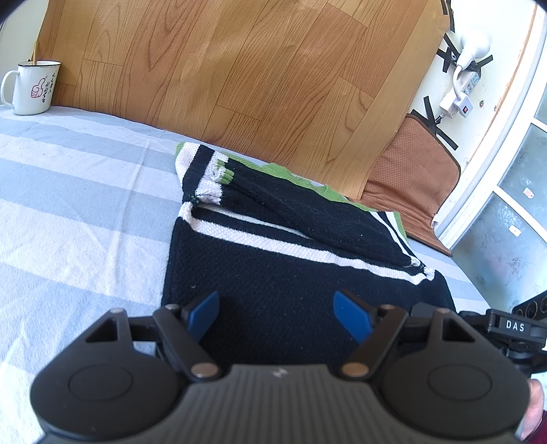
### Estimate the depth separation of pixel (485, 216) relative to pixel (140, 98).
[a] 10 inches
[b] 3 inches
[c] 1 inch
[d] 5 inches
a

### I'd like the distance from the camera to pixel (205, 84).
[a] 6 inches
[b] 14 inches
[c] 9 inches
b

### How far does pixel (163, 334) lie from the point of view of this shot?
[a] 22 inches
[b] 3 inches
[c] 11 inches
[d] 6 inches
b

### Camera distance of pixel (104, 301)?
[a] 8 inches
[b] 5 inches
b

### Which is farther out, pixel (434, 137) or pixel (441, 220)?
[a] pixel (434, 137)
[b] pixel (441, 220)
b

